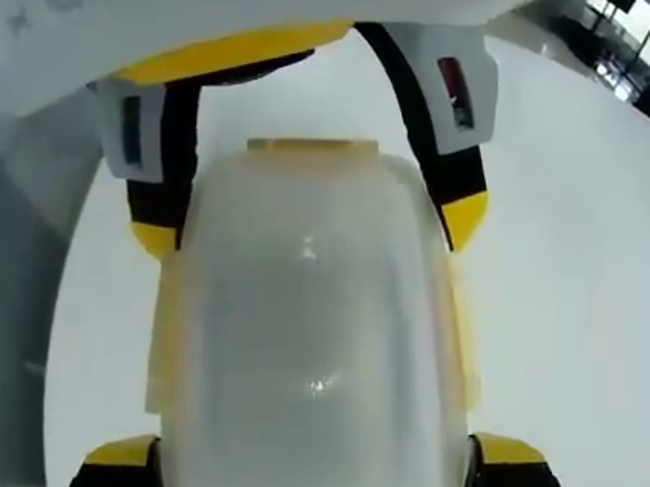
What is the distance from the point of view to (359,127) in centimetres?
26.6

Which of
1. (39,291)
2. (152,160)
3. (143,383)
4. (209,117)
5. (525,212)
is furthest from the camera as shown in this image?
(209,117)

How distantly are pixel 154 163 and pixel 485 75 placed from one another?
0.107 meters

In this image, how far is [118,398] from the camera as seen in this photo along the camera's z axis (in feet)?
0.492

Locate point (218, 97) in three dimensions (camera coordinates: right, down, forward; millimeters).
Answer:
(-100, -145, 281)

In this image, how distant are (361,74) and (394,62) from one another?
0.264m

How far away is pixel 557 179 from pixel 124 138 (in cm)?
35.2

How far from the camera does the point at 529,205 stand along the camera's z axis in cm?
24.3

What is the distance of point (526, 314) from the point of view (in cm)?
19.4

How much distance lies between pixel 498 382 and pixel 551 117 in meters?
0.359

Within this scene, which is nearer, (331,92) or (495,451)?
(495,451)

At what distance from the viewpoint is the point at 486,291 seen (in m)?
0.200

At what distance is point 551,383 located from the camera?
170mm

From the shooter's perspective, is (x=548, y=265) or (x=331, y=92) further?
(x=331, y=92)

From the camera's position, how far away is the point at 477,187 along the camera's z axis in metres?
0.116

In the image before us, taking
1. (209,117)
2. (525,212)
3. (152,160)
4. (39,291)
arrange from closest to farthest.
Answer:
(152,160), (39,291), (525,212), (209,117)

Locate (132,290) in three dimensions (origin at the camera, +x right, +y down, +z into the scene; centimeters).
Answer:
(-12.5, 2.7, 18.4)

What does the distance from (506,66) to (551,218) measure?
29.9 cm

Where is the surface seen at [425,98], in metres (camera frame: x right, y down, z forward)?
(0.029, -0.043, 0.086)

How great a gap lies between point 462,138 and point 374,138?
0.172 metres

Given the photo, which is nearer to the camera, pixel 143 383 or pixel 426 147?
pixel 426 147

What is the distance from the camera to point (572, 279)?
21.2cm

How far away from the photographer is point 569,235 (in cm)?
23.4
